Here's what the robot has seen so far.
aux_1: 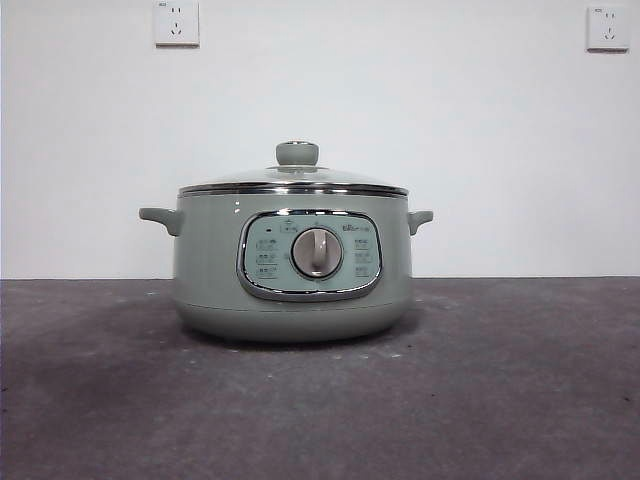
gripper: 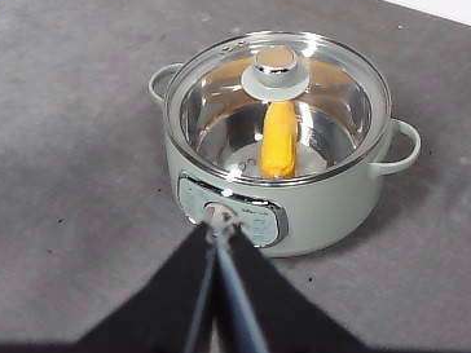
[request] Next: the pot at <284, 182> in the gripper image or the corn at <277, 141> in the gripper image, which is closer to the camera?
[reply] The pot
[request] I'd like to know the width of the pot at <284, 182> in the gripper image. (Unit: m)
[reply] 0.244 m
